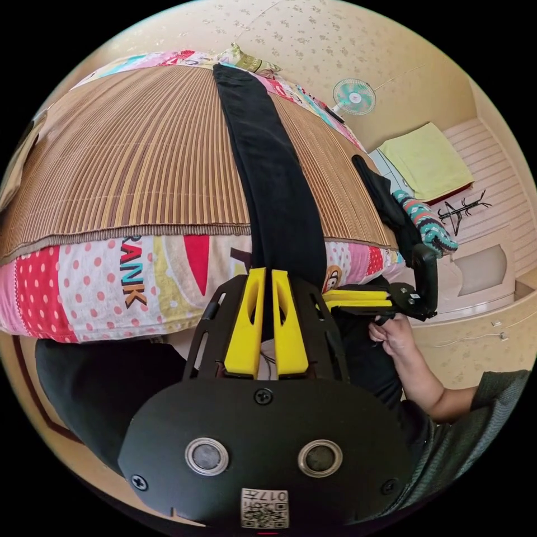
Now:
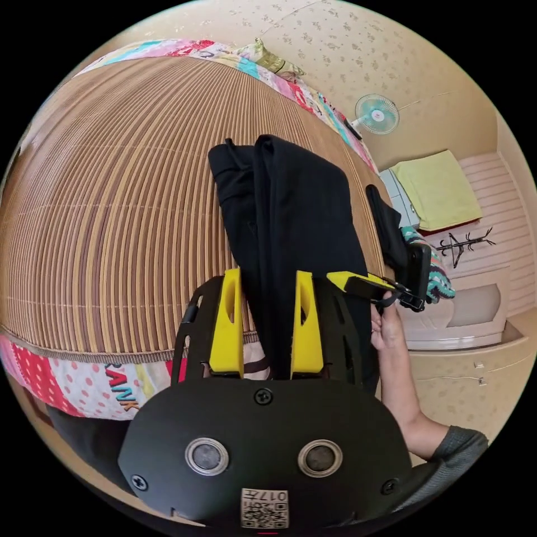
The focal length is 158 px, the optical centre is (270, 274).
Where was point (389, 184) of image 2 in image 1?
[378, 163]
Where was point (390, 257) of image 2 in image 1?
[385, 214]
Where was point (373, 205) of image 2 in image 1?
[361, 171]
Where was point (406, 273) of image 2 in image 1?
[406, 232]
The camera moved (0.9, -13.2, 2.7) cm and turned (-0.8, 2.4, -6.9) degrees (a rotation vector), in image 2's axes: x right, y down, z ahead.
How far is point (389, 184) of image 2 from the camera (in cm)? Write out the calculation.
Match in image 1: (378, 163)
Lens distortion: too large to triangulate
Depth ≈ 140.5 cm
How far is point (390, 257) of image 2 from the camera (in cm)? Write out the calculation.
Match in image 1: (385, 214)
Lens distortion: too large to triangulate
Depth ≈ 52.1 cm
